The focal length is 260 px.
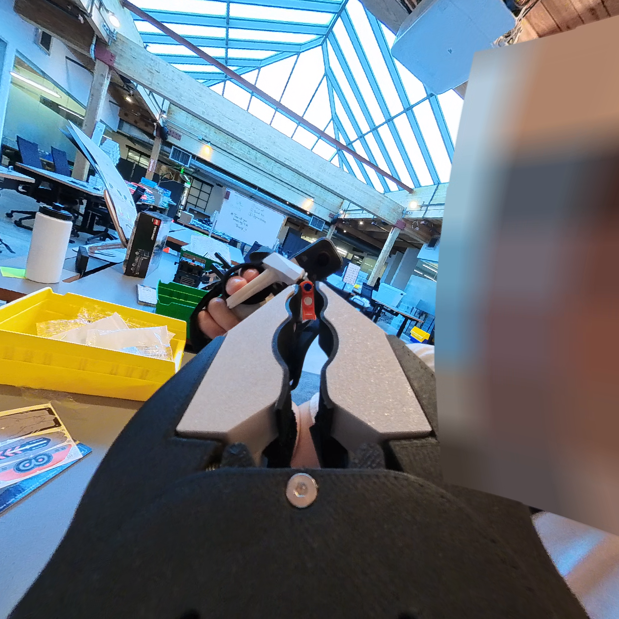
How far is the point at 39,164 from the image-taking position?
3.467m

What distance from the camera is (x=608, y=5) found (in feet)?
5.697

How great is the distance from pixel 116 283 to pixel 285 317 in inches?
42.88

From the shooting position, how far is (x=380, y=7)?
1883mm

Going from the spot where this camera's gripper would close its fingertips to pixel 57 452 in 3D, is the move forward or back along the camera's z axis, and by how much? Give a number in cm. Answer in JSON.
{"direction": "forward", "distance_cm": 20.4}

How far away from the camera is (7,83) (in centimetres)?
453.7

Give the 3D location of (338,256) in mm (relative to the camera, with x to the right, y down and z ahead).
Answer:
(36, -65, 318)

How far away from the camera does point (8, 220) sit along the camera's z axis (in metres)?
3.361

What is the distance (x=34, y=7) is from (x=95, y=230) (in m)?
3.791

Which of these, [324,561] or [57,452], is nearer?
[324,561]

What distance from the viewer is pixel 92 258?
1.089m

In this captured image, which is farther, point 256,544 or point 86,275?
point 86,275

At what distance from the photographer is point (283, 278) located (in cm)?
18.4

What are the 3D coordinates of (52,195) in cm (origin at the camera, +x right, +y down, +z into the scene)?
(-337.8, -150.2, 341.2)

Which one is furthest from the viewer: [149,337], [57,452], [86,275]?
[86,275]

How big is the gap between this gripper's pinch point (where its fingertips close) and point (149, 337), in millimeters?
539

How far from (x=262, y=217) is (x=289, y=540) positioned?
4146 mm

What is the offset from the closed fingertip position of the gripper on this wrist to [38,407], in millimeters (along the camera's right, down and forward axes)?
(-423, 167, 253)

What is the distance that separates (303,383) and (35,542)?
2.161 metres

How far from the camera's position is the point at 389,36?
449.1 centimetres

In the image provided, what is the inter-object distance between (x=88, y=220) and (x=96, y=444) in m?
5.205

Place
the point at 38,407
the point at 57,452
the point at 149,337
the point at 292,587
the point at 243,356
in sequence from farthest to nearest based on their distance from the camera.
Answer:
1. the point at 149,337
2. the point at 38,407
3. the point at 57,452
4. the point at 243,356
5. the point at 292,587

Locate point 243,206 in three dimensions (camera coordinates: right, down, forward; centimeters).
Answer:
(-94.7, -149.1, 374.9)

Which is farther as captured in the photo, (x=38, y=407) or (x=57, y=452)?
(x=38, y=407)

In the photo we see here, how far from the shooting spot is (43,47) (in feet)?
15.850

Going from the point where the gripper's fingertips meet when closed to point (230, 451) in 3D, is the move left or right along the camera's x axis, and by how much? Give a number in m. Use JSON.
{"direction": "left", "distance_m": 0.018}

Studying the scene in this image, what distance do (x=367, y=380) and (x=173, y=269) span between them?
1585mm
